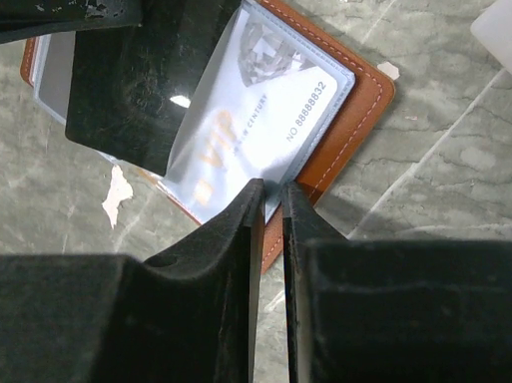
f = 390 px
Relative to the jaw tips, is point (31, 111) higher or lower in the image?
higher
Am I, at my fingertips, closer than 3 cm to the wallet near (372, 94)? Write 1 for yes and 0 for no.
0
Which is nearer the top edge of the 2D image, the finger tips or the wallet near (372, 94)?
the wallet near (372, 94)
